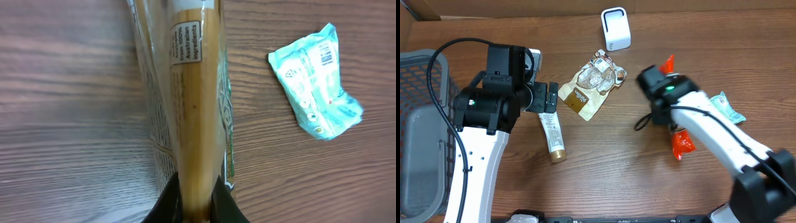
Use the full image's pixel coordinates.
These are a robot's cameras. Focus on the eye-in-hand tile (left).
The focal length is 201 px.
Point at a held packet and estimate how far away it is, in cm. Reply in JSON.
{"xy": [315, 87], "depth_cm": 23.5}
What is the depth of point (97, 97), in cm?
17.7
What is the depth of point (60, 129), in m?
0.171
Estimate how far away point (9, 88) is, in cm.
15.5
